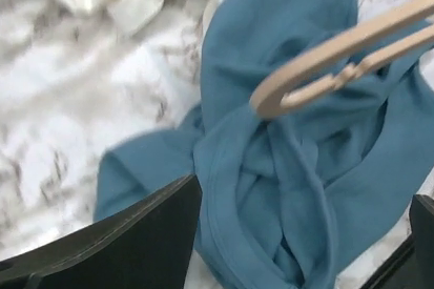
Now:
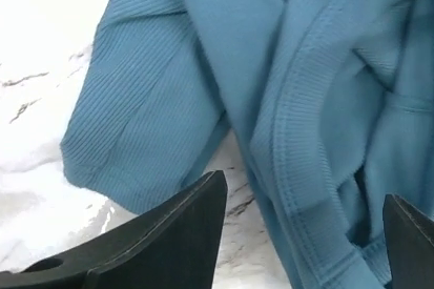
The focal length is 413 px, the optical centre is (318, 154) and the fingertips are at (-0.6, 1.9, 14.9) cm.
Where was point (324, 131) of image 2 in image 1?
[248, 223]
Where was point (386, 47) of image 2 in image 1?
[262, 160]
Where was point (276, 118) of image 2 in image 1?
[210, 222]
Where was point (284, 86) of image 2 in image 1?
[208, 203]
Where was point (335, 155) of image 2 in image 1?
[262, 235]
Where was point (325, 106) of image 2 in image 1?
[238, 205]
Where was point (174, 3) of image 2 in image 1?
[133, 182]
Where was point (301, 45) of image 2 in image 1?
[209, 177]
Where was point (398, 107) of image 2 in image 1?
[285, 191]
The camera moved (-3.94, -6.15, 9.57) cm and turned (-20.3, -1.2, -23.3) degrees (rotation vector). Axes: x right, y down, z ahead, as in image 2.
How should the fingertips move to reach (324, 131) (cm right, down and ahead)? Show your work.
Same point in image 1: (248, 223)
Lens distortion: small
Corrected for the turn = (248, 223) rotated by (20.3, 1.2, 23.3) degrees = (264, 47)
Shift in y = 47 - 131 = -84 px
Pixels from centre = 47 - 154 = -107 px
Depth = (focal length * move down - pixels from centre * move ahead) / shift = (413 * (-6.15) - (-107) * 9.57) / (-84) = (-2539.95 - (-1023.99)) / (-84) = -1515.96 / (-84) = 18.0 cm
Right of the camera = (x - centre x) * depth / focal length = (324 - 318) * 18.0 / 413 = 0.3 cm
Down from the camera = (y - centre y) * depth / focal length = (131 - 154) * 18.0 / 413 = -1.0 cm
From the fingertips = (right, down, depth) - fingertips = (0.3, -1.0, 18.0) - (-0.6, 1.9, 14.9) = (0.9, -2.9, 3.1) cm
Is that point where the fingertips would close? no
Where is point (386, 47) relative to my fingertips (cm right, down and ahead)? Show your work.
Same point in image 1: (262, 160)
Lens distortion: small
Corrected for the turn = (262, 160) rotated by (20.3, 1.2, 23.3) degrees = (300, -11)
Shift in x = 300 - 386 = -86 px
Pixels from centre = 300 - 318 = -18 px
Depth = (focal length * move right - pixels from centre * move ahead) / shift = (413 * (-3.94) - (-18) * 9.57) / (-86) = (-1627.22 - (-172.26)) / (-86) = -1454.96 / (-86) = 16.9 cm
Right of the camera = (x - centre x) * depth / focal length = (386 - 318) * 16.9 / 413 = 2.8 cm
Down from the camera = (y - centre y) * depth / focal length = (47 - 154) * 16.9 / 413 = -4.4 cm
From the fingertips = (right, down, depth) - fingertips = (2.8, -4.4, 16.9) - (-0.6, 1.9, 14.9) = (3.4, -6.3, 2.0) cm
Is that point where the fingertips would close? no
